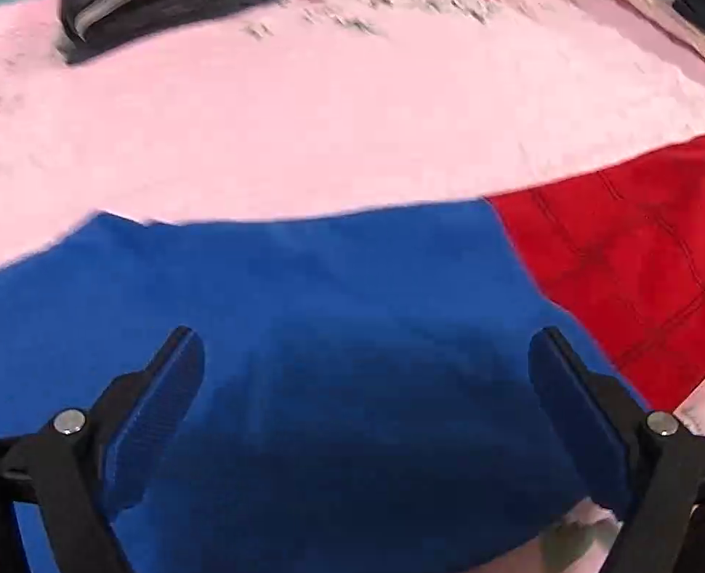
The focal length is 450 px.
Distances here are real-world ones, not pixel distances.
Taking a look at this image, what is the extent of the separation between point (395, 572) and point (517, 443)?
6.5 cm

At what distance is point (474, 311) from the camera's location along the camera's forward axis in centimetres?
19.2

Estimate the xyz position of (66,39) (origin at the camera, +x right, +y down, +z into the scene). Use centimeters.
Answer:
(-30.0, -23.7, 33.8)

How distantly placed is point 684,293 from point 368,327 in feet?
0.52

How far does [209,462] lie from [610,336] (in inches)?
6.78

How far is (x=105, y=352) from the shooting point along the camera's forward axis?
178mm

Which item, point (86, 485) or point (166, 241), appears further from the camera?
point (166, 241)

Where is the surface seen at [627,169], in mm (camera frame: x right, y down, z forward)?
(167, -65, 227)

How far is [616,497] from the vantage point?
63 millimetres

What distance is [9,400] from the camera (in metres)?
0.16

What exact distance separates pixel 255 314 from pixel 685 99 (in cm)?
49.6

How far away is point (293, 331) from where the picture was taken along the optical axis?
18.6 centimetres

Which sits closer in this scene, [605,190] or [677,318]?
[677,318]

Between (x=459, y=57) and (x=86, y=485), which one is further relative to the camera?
(x=459, y=57)

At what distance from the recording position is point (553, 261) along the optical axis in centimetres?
20.3

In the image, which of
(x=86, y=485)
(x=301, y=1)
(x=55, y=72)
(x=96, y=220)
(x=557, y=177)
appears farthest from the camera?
(x=301, y=1)

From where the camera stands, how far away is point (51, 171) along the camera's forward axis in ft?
0.89

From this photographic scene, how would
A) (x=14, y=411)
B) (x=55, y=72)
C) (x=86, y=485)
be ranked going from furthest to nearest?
(x=55, y=72)
(x=14, y=411)
(x=86, y=485)

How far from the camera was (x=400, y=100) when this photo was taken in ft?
1.05

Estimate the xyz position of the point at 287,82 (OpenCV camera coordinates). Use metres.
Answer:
(-0.054, -0.164, 0.333)

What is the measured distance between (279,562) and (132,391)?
3.45 inches

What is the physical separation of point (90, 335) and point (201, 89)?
23.6cm

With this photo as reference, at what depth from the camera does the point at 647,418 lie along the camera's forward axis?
0.07 metres
